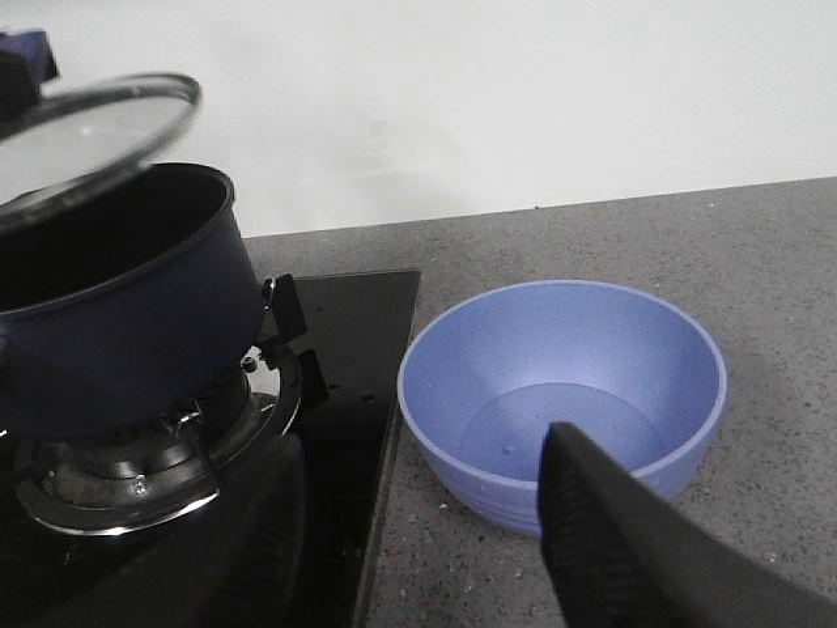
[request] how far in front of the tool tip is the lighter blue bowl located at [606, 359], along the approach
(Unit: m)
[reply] roughly 0.229 m
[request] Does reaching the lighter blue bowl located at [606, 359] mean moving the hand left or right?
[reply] right
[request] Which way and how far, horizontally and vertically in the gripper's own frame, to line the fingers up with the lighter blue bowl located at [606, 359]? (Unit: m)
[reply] right: 0.106 m and down: 0.088 m
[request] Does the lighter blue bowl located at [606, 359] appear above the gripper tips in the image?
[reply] yes
